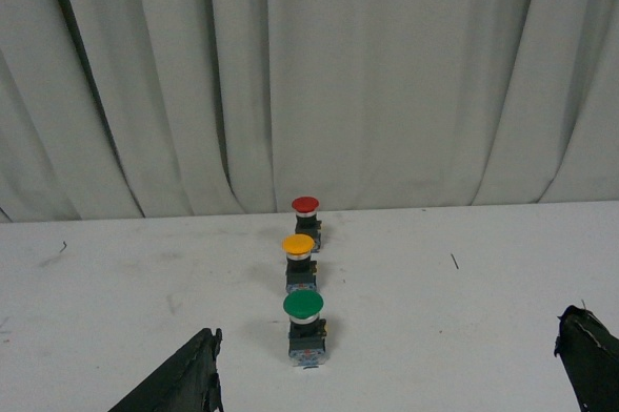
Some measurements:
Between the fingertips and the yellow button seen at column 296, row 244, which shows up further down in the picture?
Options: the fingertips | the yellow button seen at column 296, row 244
the fingertips
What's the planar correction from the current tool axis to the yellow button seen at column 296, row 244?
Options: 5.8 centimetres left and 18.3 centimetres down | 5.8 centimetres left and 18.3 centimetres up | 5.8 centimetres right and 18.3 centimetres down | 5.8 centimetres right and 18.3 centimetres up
5.8 centimetres left and 18.3 centimetres down
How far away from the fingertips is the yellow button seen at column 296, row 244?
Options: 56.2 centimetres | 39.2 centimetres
39.2 centimetres
